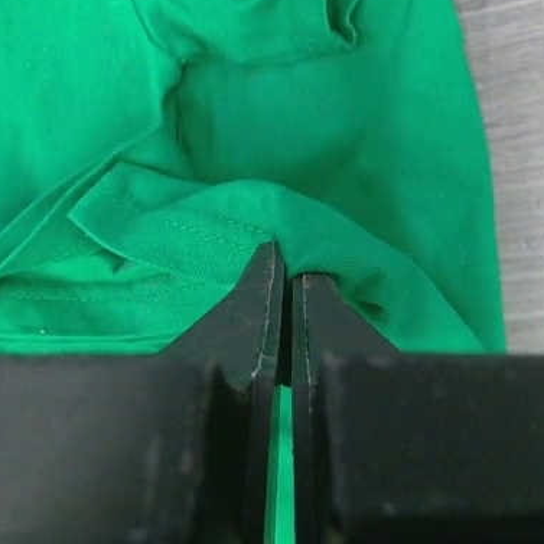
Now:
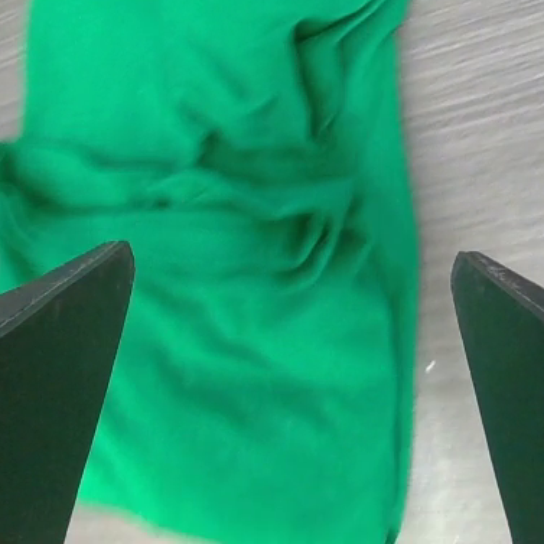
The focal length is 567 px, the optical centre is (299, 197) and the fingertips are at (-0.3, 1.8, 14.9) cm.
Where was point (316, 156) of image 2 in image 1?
[345, 53]
